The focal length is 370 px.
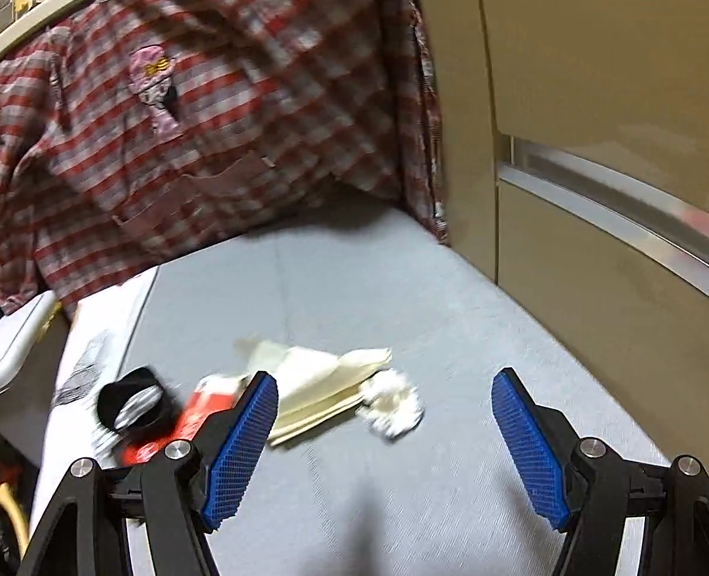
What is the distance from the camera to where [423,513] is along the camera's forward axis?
168 mm

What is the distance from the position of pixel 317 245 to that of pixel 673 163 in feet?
1.26

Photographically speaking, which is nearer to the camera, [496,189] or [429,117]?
[496,189]

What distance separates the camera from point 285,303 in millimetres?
359

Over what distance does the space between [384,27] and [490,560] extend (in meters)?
0.43

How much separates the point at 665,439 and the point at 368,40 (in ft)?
1.32

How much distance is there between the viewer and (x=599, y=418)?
18.1cm

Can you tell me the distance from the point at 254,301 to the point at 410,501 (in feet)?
0.86

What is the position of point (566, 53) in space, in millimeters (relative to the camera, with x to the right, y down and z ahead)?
(113, -129, 144)

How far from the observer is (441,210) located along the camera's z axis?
0.36 metres

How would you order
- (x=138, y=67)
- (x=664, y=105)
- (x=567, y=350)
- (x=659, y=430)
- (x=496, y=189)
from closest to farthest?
1. (x=664, y=105)
2. (x=659, y=430)
3. (x=567, y=350)
4. (x=496, y=189)
5. (x=138, y=67)

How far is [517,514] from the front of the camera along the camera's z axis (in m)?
0.15

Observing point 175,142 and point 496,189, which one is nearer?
point 496,189

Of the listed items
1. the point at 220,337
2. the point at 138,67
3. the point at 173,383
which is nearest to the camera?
the point at 173,383

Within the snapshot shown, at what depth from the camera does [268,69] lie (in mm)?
310

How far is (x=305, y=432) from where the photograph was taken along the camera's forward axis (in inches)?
9.09

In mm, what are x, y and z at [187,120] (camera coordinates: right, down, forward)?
(-224, -217, 408)

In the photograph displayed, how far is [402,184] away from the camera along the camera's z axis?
0.44 m

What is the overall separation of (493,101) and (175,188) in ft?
1.45

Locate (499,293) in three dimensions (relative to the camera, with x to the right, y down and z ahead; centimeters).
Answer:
(12.5, 0.5, 30.1)

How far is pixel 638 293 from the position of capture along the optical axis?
0.515 ft

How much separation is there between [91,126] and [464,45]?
1.743 ft

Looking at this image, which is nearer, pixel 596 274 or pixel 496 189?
pixel 596 274
